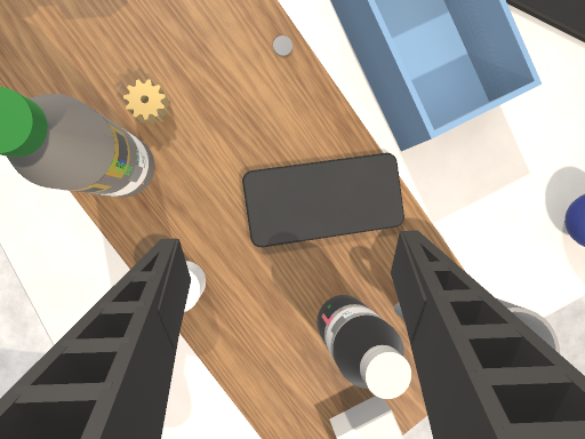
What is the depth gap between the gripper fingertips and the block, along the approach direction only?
5.6 cm
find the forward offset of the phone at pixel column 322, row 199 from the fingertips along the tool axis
19.8 cm
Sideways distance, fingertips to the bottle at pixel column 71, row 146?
11.5 cm to the left
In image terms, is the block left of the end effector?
Nope
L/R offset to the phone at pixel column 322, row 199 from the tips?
3.4 cm to the right
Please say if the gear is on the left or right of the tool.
Left
